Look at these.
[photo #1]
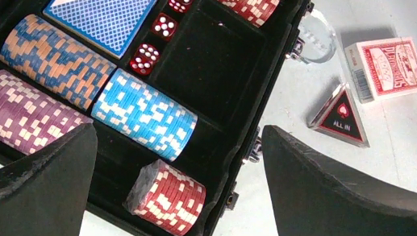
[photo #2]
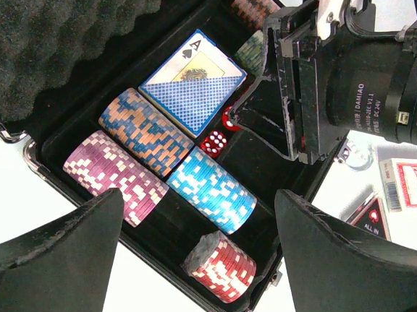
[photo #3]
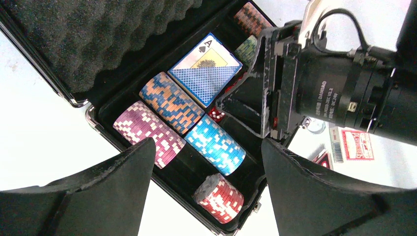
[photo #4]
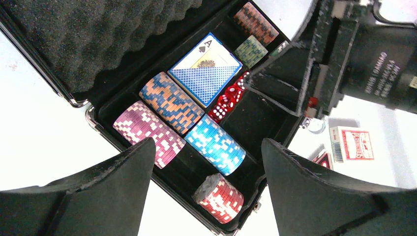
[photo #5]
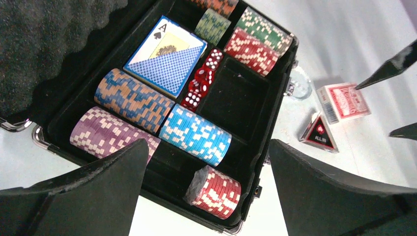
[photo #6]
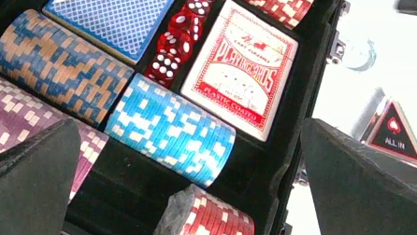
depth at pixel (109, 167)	23.3 cm
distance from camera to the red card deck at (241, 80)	27.3 cm
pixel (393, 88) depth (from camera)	37.8 cm
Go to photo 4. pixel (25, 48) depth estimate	12.8 cm
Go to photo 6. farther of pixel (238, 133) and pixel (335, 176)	Pixel (238, 133)
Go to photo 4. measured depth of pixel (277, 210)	11.6 cm
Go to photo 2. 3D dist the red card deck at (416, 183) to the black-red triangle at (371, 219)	8.5 cm
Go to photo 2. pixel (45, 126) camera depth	21.1 cm
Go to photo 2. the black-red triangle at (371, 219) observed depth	35.3 cm
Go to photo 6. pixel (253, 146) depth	26.1 cm
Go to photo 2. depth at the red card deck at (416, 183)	38.3 cm
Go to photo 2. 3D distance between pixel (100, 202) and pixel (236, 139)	19.0 cm
